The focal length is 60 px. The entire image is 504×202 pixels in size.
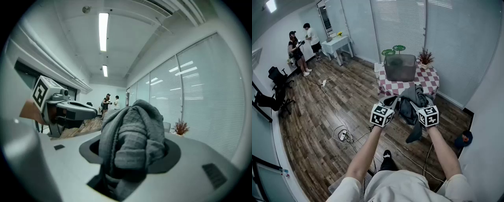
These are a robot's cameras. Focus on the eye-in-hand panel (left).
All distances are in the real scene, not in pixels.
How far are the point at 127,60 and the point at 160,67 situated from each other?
6.372ft

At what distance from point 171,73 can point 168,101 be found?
0.652 m

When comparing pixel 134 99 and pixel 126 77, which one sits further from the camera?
pixel 126 77

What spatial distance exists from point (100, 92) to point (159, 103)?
4113 mm

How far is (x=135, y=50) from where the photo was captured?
202.2 cm

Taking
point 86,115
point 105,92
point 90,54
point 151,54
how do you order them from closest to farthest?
point 86,115 < point 151,54 < point 90,54 < point 105,92

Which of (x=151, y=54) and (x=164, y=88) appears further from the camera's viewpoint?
(x=151, y=54)

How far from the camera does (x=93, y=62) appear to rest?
2777 millimetres

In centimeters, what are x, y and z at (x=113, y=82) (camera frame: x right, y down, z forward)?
(-107.3, -142.2, 459.3)

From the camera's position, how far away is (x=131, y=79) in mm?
3815

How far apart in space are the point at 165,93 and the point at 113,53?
267.8cm

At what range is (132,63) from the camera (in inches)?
119.43

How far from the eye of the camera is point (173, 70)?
1.075 meters

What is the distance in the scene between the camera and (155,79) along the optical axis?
5.494 ft

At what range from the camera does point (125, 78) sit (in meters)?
4.832

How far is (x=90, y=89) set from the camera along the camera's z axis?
4.096 metres

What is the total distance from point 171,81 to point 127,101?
3454 mm

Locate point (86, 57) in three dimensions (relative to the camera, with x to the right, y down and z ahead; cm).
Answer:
(-204.2, -218.5, 228.7)

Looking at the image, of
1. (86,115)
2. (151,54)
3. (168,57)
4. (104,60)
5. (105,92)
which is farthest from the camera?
(105,92)

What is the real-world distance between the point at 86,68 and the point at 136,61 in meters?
3.179

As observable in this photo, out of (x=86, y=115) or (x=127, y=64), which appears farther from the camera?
(x=127, y=64)

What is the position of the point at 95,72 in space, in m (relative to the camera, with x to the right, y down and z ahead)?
(-2.373, -2.082, 3.876)

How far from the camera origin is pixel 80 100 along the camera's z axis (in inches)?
129.67
